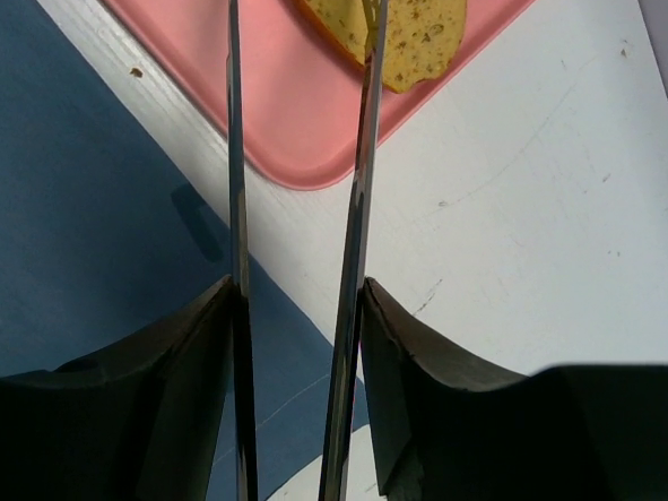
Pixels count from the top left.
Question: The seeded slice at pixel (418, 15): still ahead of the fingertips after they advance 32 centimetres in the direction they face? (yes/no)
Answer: no

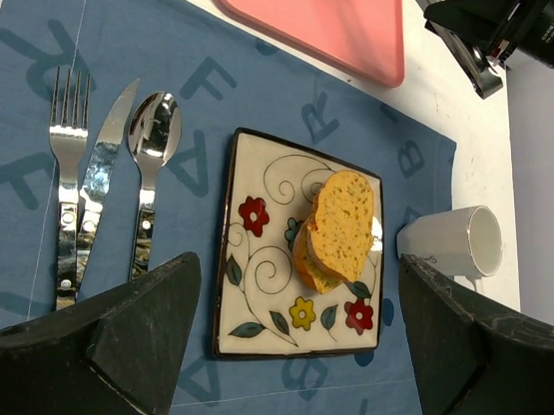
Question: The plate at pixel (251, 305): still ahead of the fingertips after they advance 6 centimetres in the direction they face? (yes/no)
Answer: yes

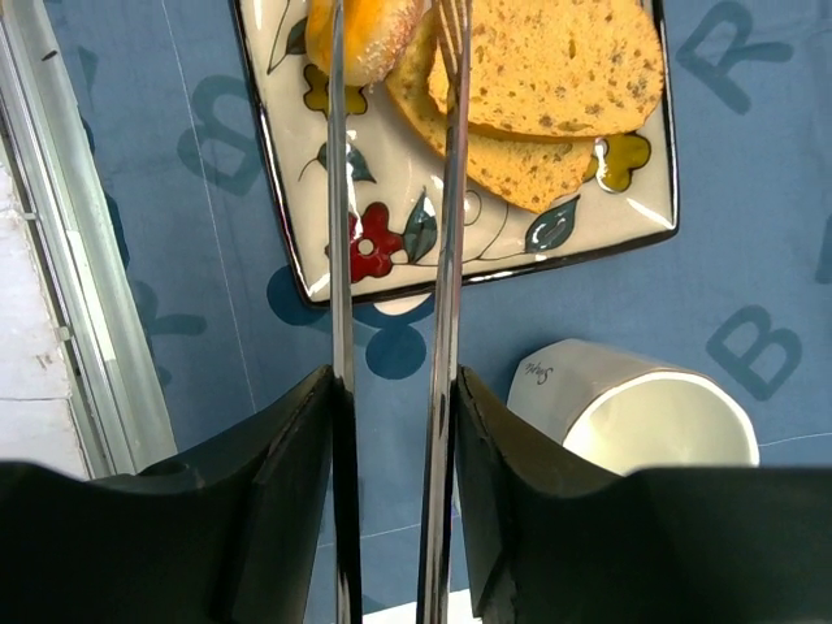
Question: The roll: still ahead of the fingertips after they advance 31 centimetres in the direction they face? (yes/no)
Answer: no

